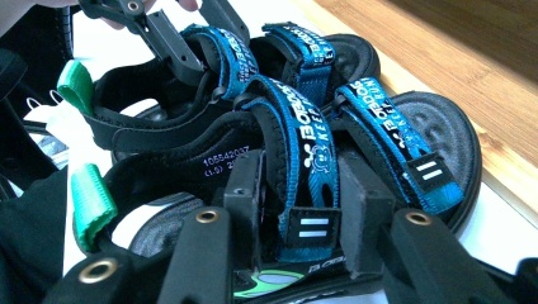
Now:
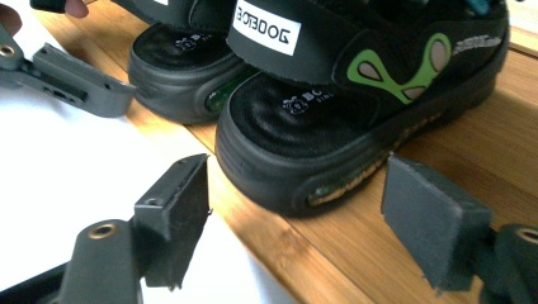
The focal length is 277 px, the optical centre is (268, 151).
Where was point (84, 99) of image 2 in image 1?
moved
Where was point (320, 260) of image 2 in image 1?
[516, 154]
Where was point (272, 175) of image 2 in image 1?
moved
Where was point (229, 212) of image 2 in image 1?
hidden
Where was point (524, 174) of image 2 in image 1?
out of view
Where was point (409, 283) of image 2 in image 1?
out of view
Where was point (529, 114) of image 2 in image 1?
out of view
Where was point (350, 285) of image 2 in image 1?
out of view
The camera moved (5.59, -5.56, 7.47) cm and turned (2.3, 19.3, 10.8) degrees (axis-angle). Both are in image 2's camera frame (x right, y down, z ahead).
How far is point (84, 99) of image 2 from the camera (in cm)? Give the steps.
In image 1: it moved, so can't triangulate
Depth by eye: about 12.6 cm
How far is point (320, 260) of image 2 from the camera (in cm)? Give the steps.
In image 1: (516, 154)
Lens distortion: small
Corrected for the turn = (516, 154) rotated by (-2.3, -19.3, -10.8) degrees = (381, 134)
Shift in y = 134 - 260 = -126 px
Pixels from centre = 134 - 151 = -17 px
Depth = (focal length * move down - pixels from centre * move ahead) / shift = (277 * (-5.56) - (-17) * 7.47) / (-126) = (-1540.12 - (-126.99)) / (-126) = -1413.13 / (-126) = 11.2 cm
